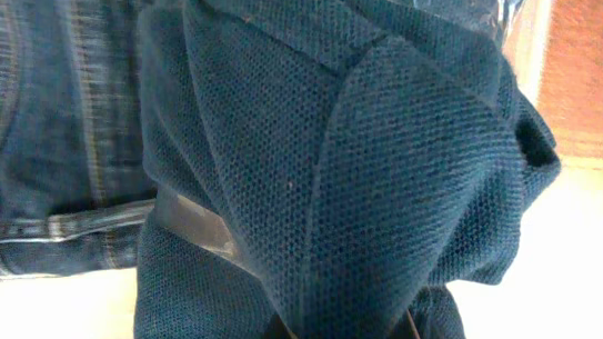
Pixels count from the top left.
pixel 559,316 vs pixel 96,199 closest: Pixel 96,199
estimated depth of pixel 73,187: 192 millimeters
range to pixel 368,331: 61 millimeters
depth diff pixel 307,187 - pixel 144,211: -132 millimeters
